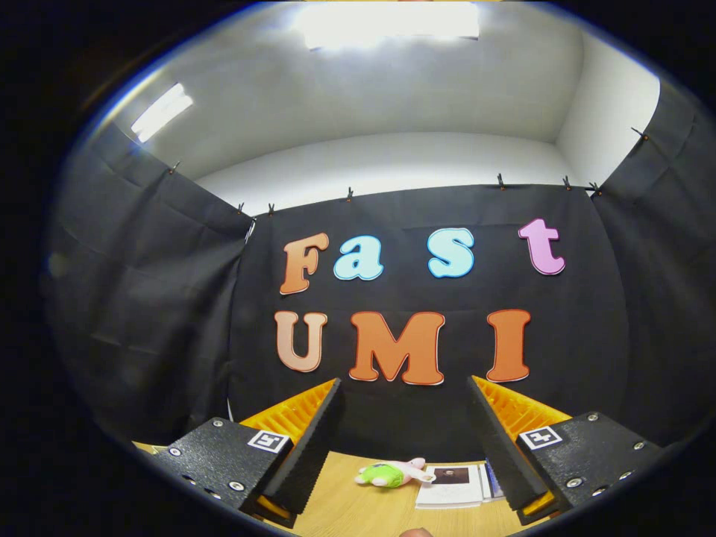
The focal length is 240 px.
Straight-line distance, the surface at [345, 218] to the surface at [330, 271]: 14.1 inches.
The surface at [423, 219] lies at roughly 44.1 inches from the camera.
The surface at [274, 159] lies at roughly 107.0 inches from the camera.
